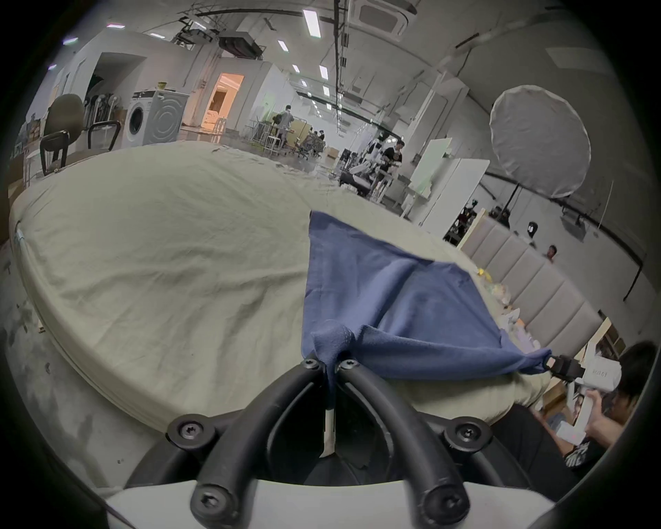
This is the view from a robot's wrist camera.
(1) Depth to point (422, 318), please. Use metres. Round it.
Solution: 0.31 metres.
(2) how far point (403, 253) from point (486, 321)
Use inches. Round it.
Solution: 12 inches.
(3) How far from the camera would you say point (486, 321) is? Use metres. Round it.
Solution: 0.38 metres.
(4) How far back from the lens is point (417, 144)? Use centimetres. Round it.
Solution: 476 centimetres.
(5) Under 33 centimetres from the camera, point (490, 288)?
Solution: No.
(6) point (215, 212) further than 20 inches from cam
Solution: No.
